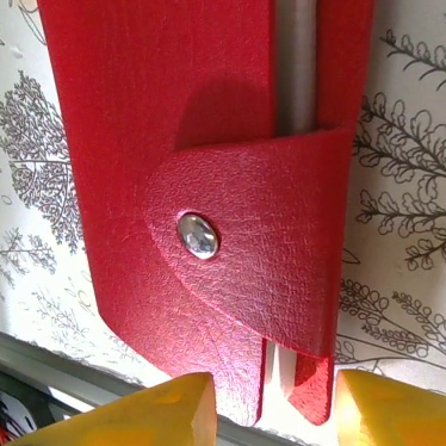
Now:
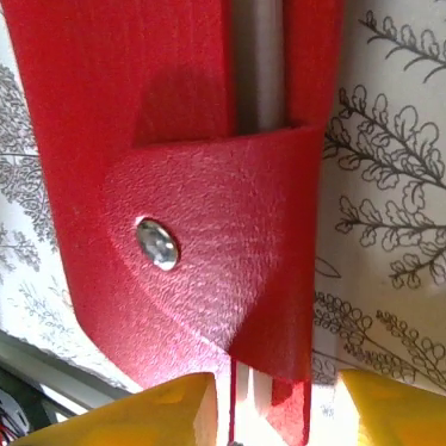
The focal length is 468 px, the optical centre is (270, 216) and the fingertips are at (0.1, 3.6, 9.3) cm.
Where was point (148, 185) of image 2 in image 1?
[193, 182]
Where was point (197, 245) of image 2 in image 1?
[237, 235]
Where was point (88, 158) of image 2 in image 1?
[129, 159]
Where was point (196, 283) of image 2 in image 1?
[234, 270]
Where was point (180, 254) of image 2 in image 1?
[220, 244]
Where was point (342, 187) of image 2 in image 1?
[363, 182]
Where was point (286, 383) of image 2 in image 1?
[311, 361]
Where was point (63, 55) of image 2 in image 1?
[110, 68]
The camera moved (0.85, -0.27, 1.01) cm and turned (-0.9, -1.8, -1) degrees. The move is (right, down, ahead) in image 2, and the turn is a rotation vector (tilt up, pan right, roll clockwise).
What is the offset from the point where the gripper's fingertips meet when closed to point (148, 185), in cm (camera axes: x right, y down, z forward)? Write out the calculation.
Match in image 1: (193, 182)
Lens distortion: small
Corrected for the turn = (193, 182) rotated by (0.9, 1.8, 1) degrees = (209, 174)
Disparity in x = 209 − 148 = 61 px
Pixels from centre = 209 − 270 = -61 px
Depth = (focal length × move right − pixels from centre × move ahead) ÷ disparity = (468 × 0.85 − (-61) × 1.01) ÷ 61 = (397.8 − (-61.61)) ÷ 61 = 459.41 ÷ 61 = 7.5 cm
Right of the camera = (x − centre x) × depth ÷ focal length = (148 − 270) × 7.5 ÷ 468 = -2.0 cm
Down from the camera = (y − centre y) × depth ÷ focal length = (185 − 216) × 7.5 ÷ 468 = -0.5 cm
Offset = (right, down, depth) − fingertips = (-2.0, -0.5, 7.5) − (0.1, 3.6, 9.3) = (-2.1, -4.1, -1.8) cm
Would the fingertips close on that exact spot? no
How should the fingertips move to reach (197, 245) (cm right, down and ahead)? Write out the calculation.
Match in image 1: (237, 235)
Lens distortion: small
Corrected for the turn = (237, 235) rotated by (0.9, 1.8, 1) degrees = (251, 227)
Disparity in x = 251 − 197 = 54 px
Pixels from centre = 251 − 270 = -19 px
Depth = (focal length × move right − pixels from centre × move ahead) ÷ disparity = (468 × 0.85 − (-19) × 1.01) ÷ 54 = (397.8 − (-19.19)) ÷ 54 = 416.99 ÷ 54 = 7.7 cm
Right of the camera = (x − centre x) × depth ÷ focal length = (197 − 270) × 7.7 ÷ 468 = -1.2 cm
Down from the camera = (y − centre y) × depth ÷ focal length = (245 − 216) × 7.7 ÷ 468 = 0.5 cm
Offset = (right, down, depth) − fingertips = (-1.2, 0.5, 7.7) − (0.1, 3.6, 9.3) = (-1.3, -3.1, -1.6) cm
Would the fingertips close on that exact spot? no
